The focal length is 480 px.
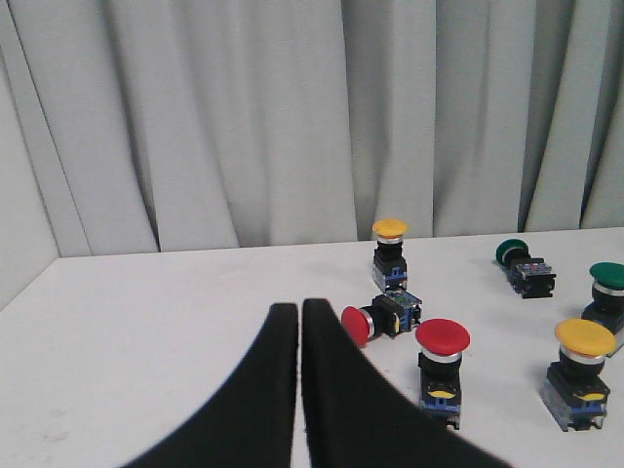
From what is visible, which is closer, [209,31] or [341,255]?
[209,31]

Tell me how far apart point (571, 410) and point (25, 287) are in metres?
0.622

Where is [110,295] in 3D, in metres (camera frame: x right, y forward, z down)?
(-0.245, 0.583, 0.101)

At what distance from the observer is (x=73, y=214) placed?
0.668 m

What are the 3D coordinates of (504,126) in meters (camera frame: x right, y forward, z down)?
(0.242, 0.606, -0.109)

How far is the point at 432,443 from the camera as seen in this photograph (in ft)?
0.209

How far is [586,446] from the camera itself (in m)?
0.339

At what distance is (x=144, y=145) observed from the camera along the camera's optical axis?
0.637m

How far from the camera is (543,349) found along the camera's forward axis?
44.1cm

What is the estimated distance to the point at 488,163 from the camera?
2.057 ft

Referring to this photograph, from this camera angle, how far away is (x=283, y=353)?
9.0 cm

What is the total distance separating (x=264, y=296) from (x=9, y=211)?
1.107ft

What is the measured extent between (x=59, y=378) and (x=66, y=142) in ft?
1.024

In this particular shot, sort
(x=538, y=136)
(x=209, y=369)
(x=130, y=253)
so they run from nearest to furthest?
1. (x=209, y=369)
2. (x=538, y=136)
3. (x=130, y=253)

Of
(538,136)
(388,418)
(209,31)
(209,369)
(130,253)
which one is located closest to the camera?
(388,418)

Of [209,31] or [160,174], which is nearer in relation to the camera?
[209,31]

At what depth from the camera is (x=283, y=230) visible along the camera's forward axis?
67.7 cm

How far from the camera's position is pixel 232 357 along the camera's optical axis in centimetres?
45.7

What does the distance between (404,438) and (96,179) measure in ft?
2.160

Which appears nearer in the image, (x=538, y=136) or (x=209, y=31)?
(x=209, y=31)

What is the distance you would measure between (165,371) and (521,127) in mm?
504

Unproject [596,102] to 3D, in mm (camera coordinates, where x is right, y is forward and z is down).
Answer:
(349, 594, -135)
